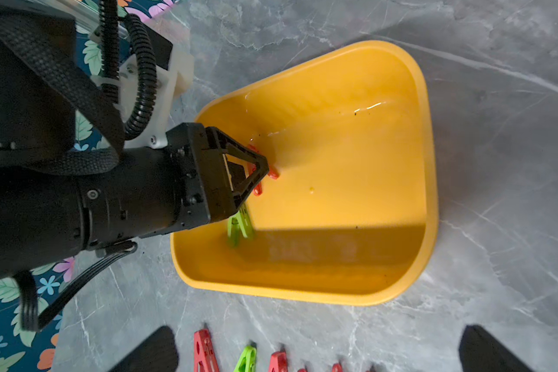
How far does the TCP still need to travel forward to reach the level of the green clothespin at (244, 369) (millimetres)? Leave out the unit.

112

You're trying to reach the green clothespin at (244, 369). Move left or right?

left

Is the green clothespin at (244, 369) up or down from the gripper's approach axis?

down

